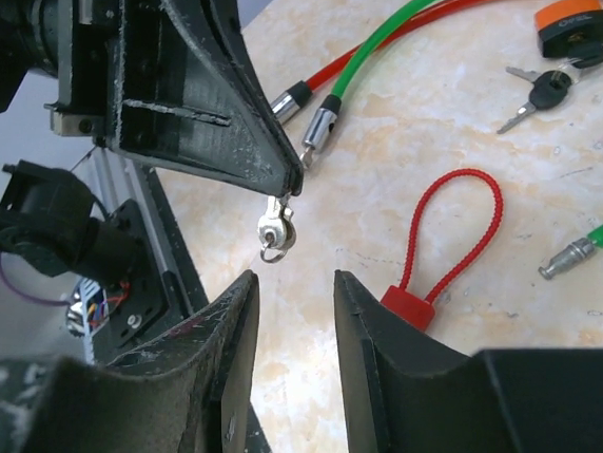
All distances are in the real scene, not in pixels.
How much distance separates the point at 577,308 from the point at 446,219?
102 millimetres

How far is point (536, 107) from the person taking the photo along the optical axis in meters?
0.301

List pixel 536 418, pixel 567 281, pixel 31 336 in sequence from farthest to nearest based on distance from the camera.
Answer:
pixel 31 336 → pixel 567 281 → pixel 536 418

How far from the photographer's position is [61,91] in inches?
6.75

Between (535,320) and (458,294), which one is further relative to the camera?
(458,294)

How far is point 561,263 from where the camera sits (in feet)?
0.795

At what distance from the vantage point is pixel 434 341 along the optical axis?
84mm

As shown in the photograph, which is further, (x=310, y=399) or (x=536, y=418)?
(x=310, y=399)

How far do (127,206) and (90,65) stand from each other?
1.265 feet

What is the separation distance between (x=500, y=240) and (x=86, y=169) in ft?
2.085

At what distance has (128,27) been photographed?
16.3cm

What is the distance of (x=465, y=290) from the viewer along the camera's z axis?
0.273 metres

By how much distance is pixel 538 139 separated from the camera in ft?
0.960

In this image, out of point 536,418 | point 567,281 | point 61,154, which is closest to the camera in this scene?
point 536,418

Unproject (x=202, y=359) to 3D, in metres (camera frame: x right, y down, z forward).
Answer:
(-0.018, 0.024, 0.075)

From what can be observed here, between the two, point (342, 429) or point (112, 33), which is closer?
point (112, 33)

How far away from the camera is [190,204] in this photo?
48.4 cm

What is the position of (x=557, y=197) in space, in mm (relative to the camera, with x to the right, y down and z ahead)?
(170, -19, 268)

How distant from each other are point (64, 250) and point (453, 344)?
1.144 feet

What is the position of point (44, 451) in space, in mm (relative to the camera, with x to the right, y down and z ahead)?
(-19, 17, 31)

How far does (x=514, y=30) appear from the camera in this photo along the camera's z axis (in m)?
0.348

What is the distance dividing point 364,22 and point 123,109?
1.236 feet

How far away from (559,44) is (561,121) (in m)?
0.064
